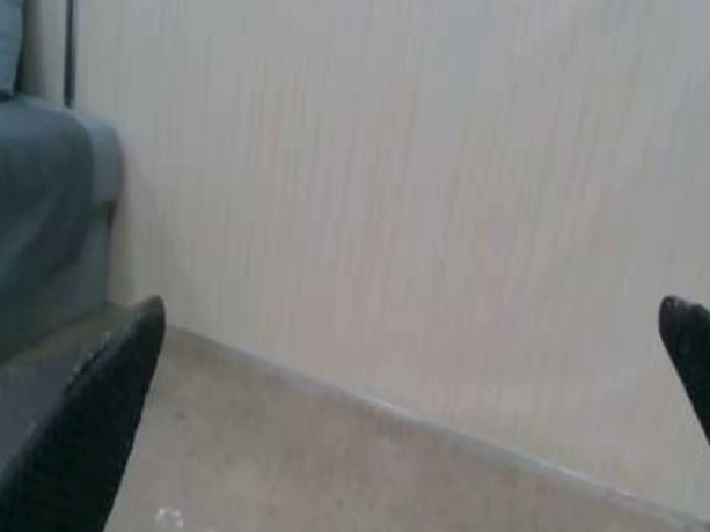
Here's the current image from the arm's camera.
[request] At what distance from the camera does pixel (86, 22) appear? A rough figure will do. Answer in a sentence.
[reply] The distance from the camera to pixel (86, 22) is 108 cm.
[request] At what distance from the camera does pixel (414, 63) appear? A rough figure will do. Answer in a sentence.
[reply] The distance from the camera to pixel (414, 63) is 93 cm.
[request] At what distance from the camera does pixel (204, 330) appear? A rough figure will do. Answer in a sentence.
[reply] The distance from the camera to pixel (204, 330) is 114 cm.
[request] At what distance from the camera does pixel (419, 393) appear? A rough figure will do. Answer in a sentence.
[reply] The distance from the camera to pixel (419, 393) is 104 cm.
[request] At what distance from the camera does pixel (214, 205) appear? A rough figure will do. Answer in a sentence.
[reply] The distance from the camera to pixel (214, 205) is 108 cm.
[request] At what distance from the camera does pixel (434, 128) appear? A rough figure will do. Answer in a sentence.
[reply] The distance from the camera to pixel (434, 128) is 94 cm.
